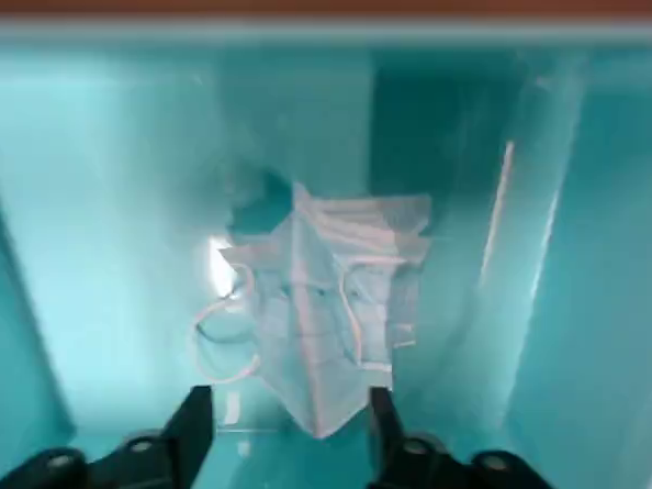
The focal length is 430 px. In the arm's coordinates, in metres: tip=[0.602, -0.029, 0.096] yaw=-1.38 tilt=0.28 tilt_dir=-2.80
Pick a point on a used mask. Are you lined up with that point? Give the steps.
Used mask: pixel (325, 326)
Where the gripper would land: (294, 323)
Error right in the image ≈ 0.015 m
Error up in the image ≈ -0.004 m
Image right, in the arm's axes = (cos(yaw), sin(yaw)) = (cos(-1.38), sin(-1.38)) = (0.190, -0.982)
Image up, in the arm's axes = (-sin(yaw), cos(yaw)) = (0.982, 0.190)
Move = error right · image right + error up · image up = 0.015 · (0.190, -0.982) + (-0.004) · (0.982, 0.190) = (-0.001, -0.015) m
Goal = tip + move = (0.602, -0.029) + (-0.001, -0.015) = (0.601, -0.044) m
Distance to move = √((-0.001)² + (-0.015)²) = 0.015 m
Lined up (within 0.02 m)? 0.015 < 0.02, so yes
